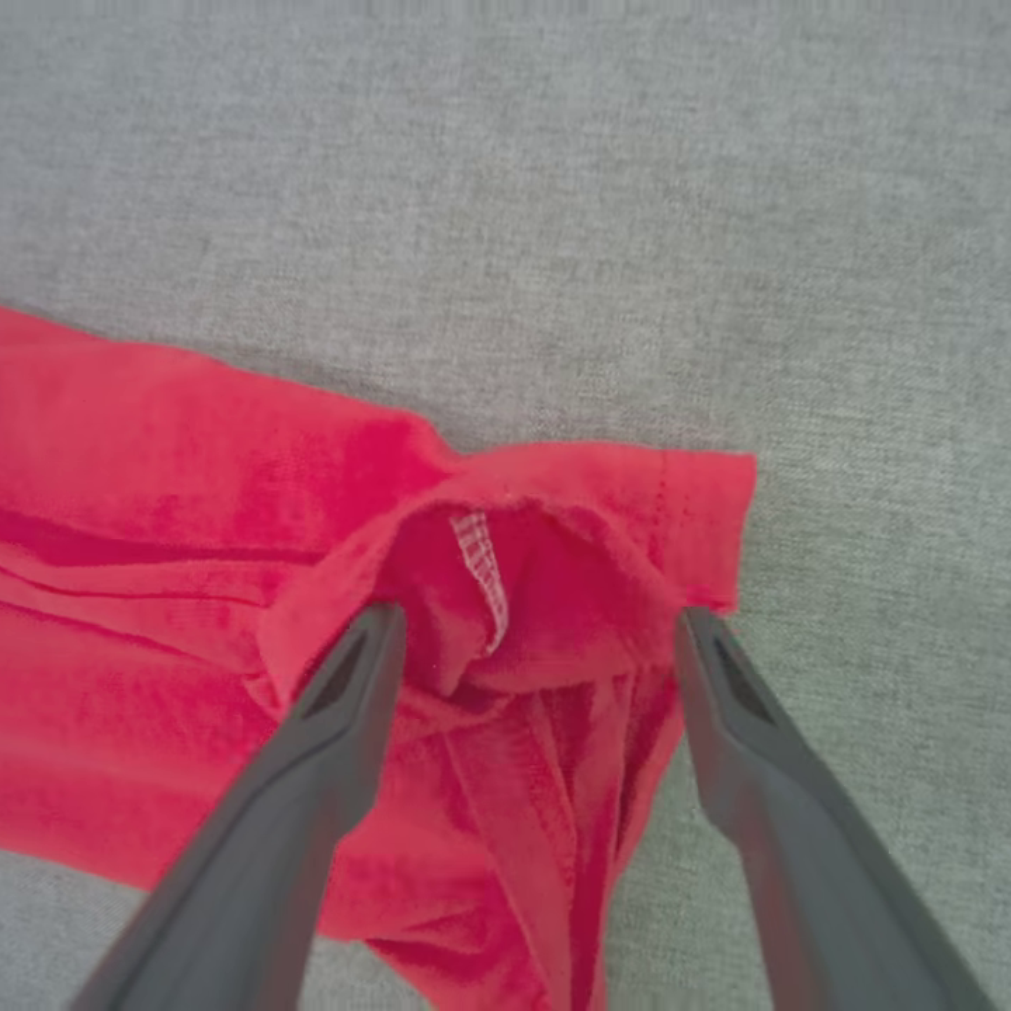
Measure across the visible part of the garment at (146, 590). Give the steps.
Actual size ≈ 12.1 cm
Edges: (88, 869), (196, 354)
Size in the image = √((196 − 88)² + (869 − 354)²) = 526 px
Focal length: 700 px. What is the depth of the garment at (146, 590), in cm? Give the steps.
Distance from the camera = focal length × actual size ÷ size in the image = 700 × 12.1 ÷ 526 = 16.1 cm
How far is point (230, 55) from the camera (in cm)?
17.7
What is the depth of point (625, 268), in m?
0.15
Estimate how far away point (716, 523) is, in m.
0.13
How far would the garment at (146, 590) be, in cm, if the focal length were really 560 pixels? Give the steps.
Distance from the camera = focal length × actual size ÷ size in the image = 560 × 12.1 ÷ 526 = 12.9 cm
